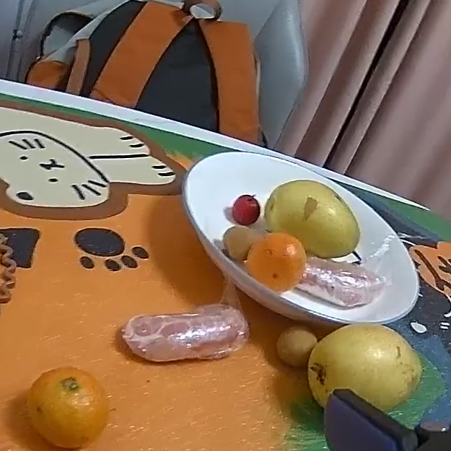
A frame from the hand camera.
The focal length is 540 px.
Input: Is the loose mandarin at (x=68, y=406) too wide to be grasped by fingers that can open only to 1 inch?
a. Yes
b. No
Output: a. Yes
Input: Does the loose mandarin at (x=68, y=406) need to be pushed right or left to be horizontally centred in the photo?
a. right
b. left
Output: a. right
